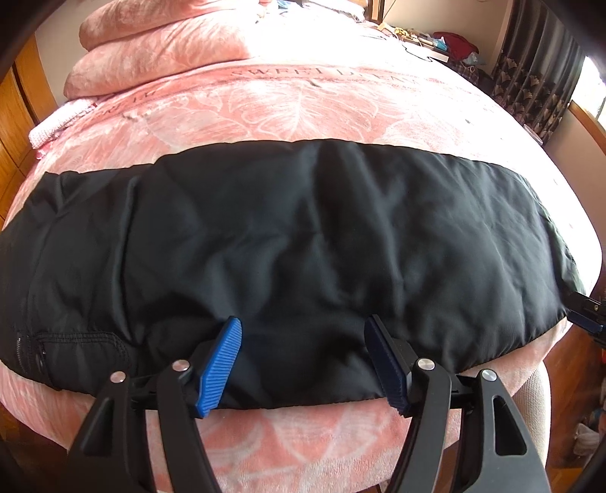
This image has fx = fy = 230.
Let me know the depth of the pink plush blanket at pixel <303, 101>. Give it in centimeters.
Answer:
Maybe 27.1 cm.
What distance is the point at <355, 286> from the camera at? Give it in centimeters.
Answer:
It's roughly 12.8 cm from the lens.
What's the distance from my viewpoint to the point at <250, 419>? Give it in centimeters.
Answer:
The camera is 11.1 cm from the point at <250, 419>.
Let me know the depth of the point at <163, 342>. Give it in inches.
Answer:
Approximately 4.2 in.
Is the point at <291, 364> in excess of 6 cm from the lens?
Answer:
yes
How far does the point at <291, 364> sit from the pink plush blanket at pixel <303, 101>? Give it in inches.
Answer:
12.4 in or so.
